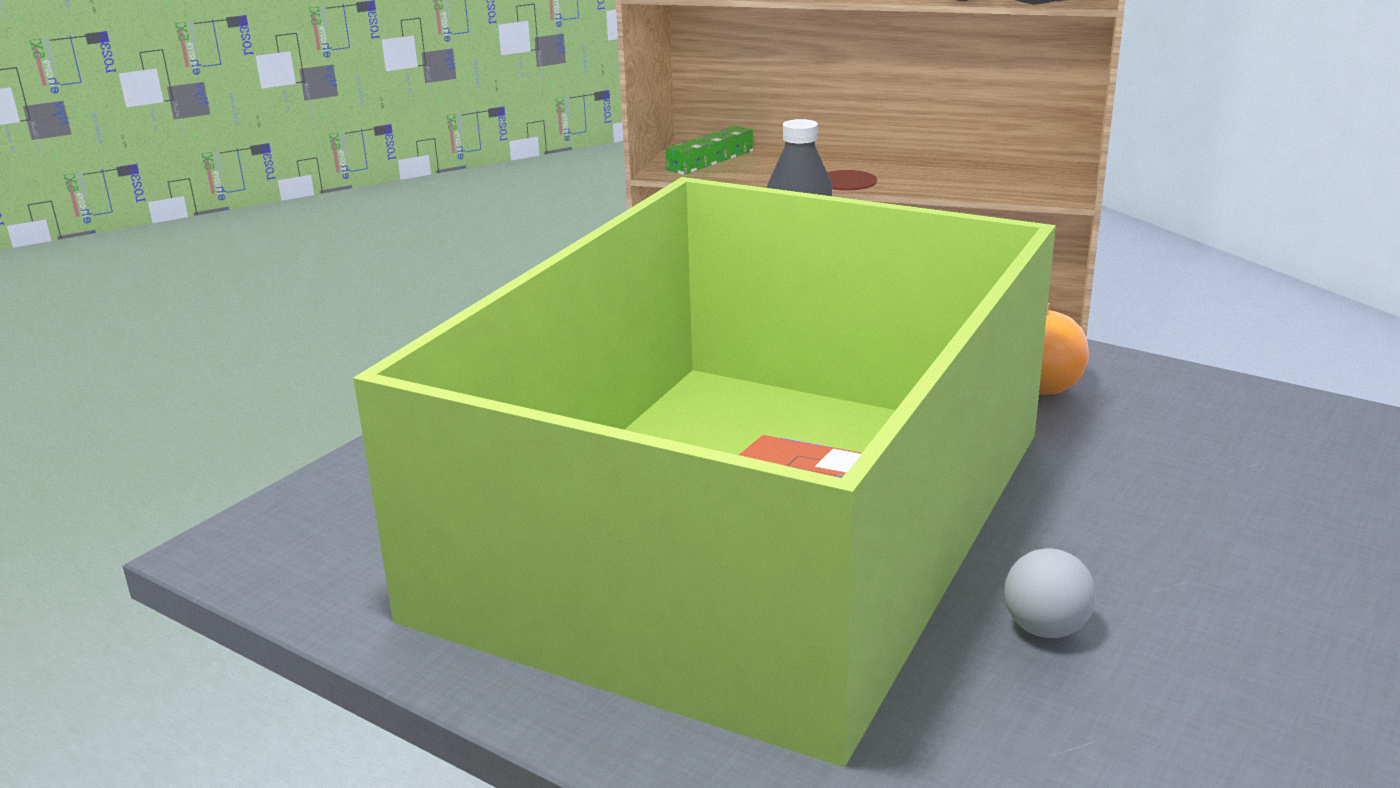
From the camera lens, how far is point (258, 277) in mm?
3660

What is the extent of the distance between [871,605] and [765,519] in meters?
0.082

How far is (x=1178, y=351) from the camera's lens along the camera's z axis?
3.073 m

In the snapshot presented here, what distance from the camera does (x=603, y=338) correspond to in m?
0.973

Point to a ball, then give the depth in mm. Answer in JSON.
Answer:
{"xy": [1050, 593], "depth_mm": 757}

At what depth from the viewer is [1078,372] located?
1.043m

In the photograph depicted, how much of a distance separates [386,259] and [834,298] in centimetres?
292.5

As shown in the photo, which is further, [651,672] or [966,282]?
[966,282]

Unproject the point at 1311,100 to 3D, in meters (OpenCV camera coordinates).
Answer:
(1.530, -0.734, 3.285)

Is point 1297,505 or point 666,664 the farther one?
point 1297,505

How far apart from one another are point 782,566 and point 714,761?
123 millimetres

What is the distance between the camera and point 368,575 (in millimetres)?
865

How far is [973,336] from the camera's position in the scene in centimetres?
77.4

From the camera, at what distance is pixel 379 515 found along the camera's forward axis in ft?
2.561

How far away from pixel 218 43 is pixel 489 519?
369.8 centimetres

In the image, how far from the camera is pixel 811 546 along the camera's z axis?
642mm

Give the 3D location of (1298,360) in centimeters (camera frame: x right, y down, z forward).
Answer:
(137.3, -7.7, 301.4)

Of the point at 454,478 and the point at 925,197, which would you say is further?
the point at 925,197
